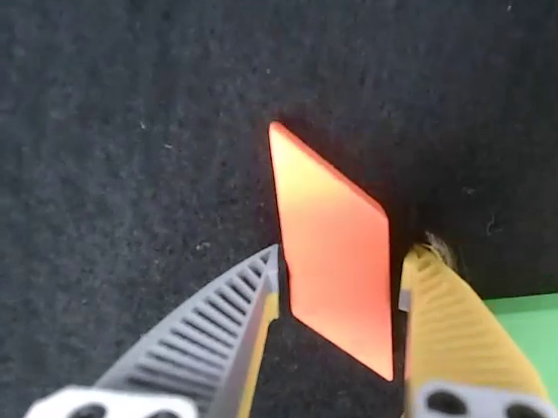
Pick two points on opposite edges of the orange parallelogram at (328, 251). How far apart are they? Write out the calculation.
Physical size ~ 2.5 cm
Endpoints: (285, 257), (388, 243)
Size in the image = sqrt((388 - 285)**2 + (257 - 243)**2) = 104 px
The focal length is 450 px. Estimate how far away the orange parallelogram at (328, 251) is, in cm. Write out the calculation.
Depth = focal length * physical size / size in the image = 450 * 2.5 / 104 = 10.8 cm
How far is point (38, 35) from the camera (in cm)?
9.6
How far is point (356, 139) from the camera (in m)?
0.103
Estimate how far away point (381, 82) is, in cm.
9.9
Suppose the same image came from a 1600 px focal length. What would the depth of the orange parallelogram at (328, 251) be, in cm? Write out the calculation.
Depth = focal length * physical size / size in the image = 1600 * 2.5 / 104 = 38.5 cm
